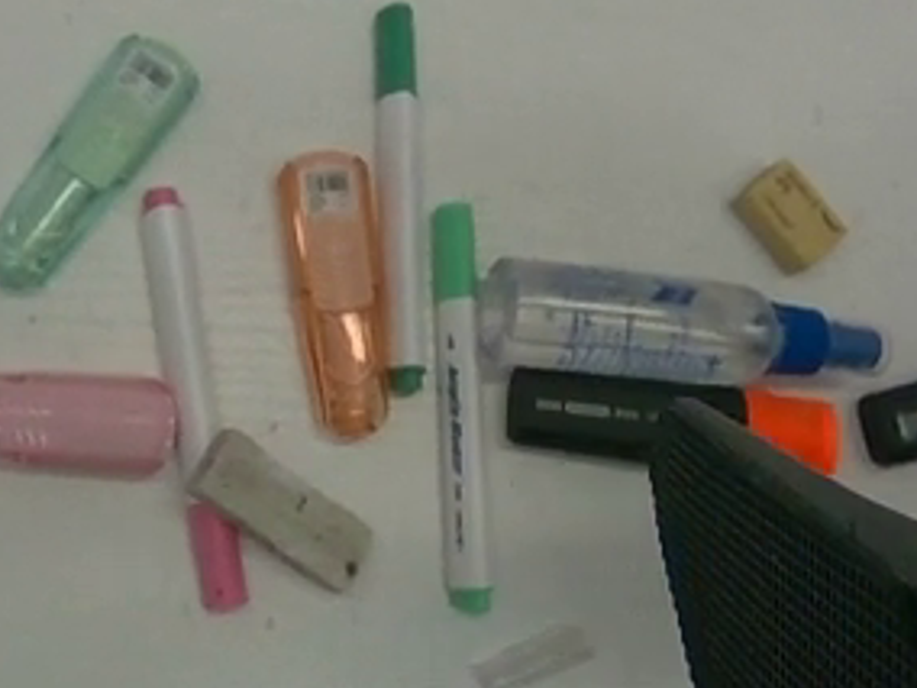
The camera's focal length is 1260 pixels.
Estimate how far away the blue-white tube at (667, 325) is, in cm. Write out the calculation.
Real size ≈ 12.9 cm
Edges: (481, 316), (881, 337)
Size in pixels = √((881 - 481)² + (337 - 316)²) = 401 px
Depth = focal length × real size / size in pixels = 1260 × 12.9 / 401 = 40.5 cm
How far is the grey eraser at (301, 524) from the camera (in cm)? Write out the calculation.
Real size ≈ 5.5 cm
Edges: (204, 455), (359, 566)
Size in pixels = √((359 - 204)² + (566 - 455)²) = 191 px
Depth = focal length × real size / size in pixels = 1260 × 5.5 / 191 = 36.3 cm
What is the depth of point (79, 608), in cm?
34.8
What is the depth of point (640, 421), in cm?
38.1
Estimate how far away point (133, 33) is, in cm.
38.7
